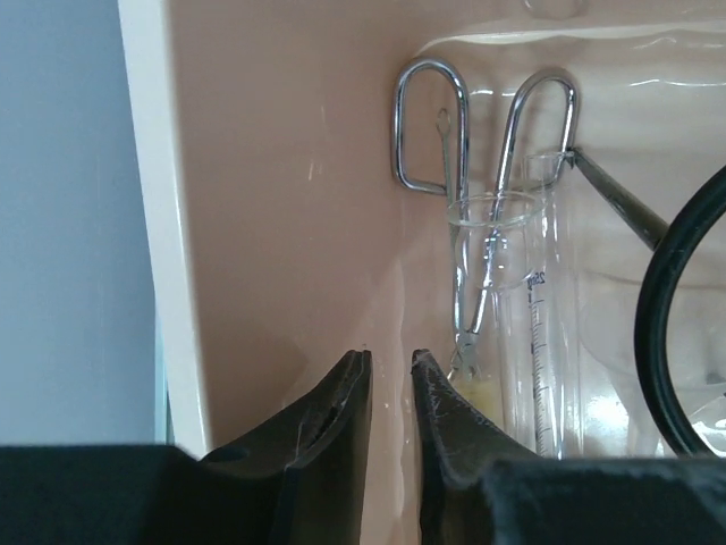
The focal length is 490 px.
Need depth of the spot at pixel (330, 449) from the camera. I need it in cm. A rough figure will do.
8 centimetres
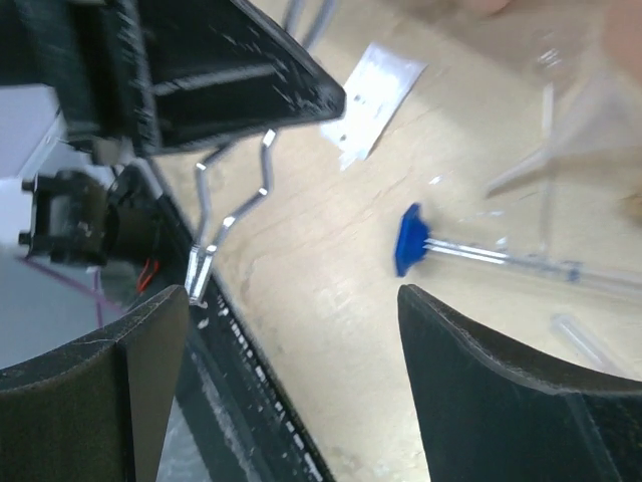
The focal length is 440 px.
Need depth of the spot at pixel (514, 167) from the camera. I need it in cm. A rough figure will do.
34 centimetres
